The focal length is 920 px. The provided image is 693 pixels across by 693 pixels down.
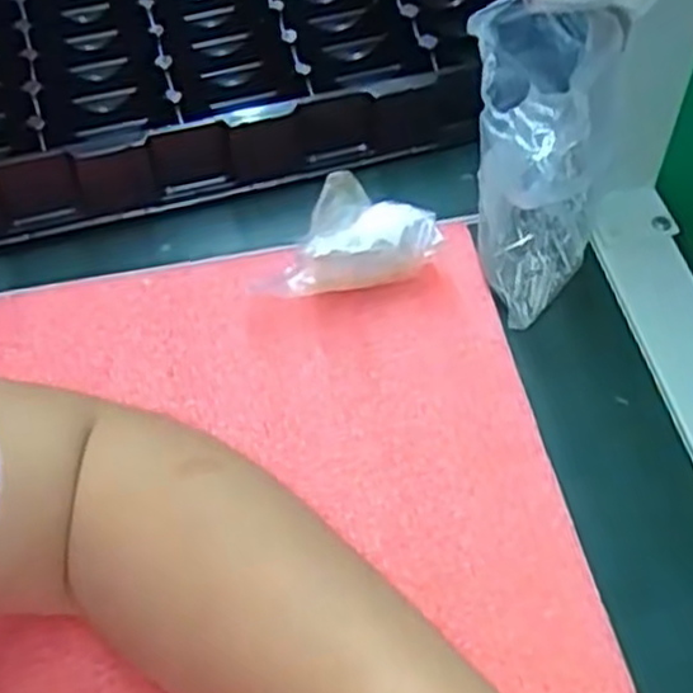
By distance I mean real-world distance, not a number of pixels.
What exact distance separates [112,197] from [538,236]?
0.721 feet

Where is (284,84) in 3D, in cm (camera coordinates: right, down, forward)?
(-3.3, -14.4, 50.2)

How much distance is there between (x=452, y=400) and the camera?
1.331 feet

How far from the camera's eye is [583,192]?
0.463 meters

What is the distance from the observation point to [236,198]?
491mm

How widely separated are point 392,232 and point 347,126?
0.092 meters

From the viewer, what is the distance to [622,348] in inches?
16.96

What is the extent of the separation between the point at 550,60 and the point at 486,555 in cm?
25.9

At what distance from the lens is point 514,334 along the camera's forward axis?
1.440ft

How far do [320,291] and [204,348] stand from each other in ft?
0.201

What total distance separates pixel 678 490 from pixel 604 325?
0.296 feet

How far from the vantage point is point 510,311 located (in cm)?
44.2

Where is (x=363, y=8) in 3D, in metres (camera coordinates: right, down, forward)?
(0.011, -0.207, 0.560)

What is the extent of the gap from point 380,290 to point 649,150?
0.154 m

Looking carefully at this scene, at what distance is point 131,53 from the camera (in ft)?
1.845

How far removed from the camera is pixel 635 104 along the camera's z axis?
1.425 ft

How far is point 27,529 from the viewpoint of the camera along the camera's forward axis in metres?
0.294

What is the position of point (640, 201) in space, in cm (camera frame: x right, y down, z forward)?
(15.4, -7.6, 47.9)
